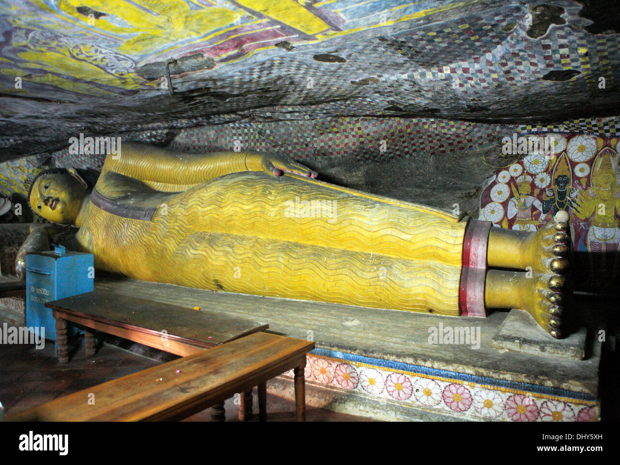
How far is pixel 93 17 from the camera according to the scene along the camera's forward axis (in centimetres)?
282

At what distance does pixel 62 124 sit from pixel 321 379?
4928 mm

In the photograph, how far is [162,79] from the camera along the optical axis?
3879mm

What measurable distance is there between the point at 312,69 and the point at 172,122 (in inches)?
105

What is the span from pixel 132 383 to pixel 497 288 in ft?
7.05

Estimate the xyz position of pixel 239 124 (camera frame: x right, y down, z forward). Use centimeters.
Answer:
(-87, -132, 528)

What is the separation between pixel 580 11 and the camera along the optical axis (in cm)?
222

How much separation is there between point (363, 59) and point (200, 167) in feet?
6.96

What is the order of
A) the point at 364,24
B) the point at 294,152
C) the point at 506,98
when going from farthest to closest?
the point at 294,152
the point at 506,98
the point at 364,24

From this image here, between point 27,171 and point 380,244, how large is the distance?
7010 mm

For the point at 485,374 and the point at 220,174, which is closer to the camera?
the point at 485,374

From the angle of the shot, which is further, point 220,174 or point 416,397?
point 220,174

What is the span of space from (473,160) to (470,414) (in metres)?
2.87

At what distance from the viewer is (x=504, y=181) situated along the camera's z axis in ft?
13.9

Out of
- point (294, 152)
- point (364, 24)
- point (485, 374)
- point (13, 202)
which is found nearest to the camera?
point (485, 374)

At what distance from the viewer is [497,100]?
3.44 meters

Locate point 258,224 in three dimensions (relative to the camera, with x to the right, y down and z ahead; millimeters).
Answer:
(-411, -60, 3440)

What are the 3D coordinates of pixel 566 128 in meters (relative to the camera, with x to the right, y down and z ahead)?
(2.30, -0.93, 3.86)

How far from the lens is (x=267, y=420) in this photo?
2319 millimetres

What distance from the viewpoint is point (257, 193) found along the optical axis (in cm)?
352

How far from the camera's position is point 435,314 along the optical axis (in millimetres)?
2893

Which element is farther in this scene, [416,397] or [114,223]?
[114,223]

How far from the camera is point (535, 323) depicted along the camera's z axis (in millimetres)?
2476
